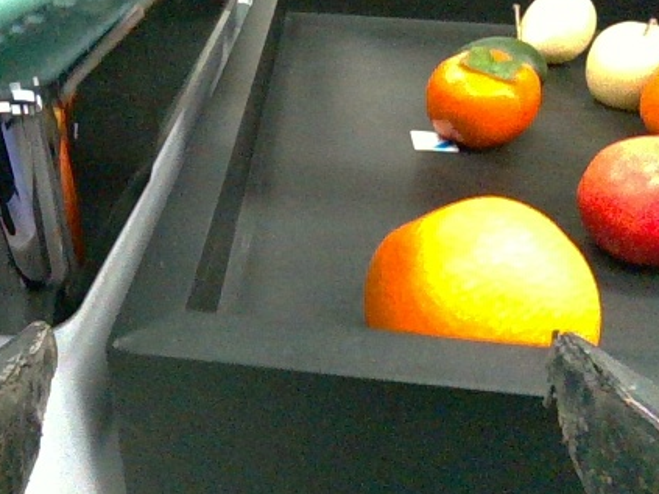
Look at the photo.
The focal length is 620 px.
### If the gripper were to line up with the big orange, would it shift left or right?
Right

### Tell me whether the jaws would still fall short of the big orange once pushed 200 millimeters along their axis. Write 1 for yes and 0 for no.
0

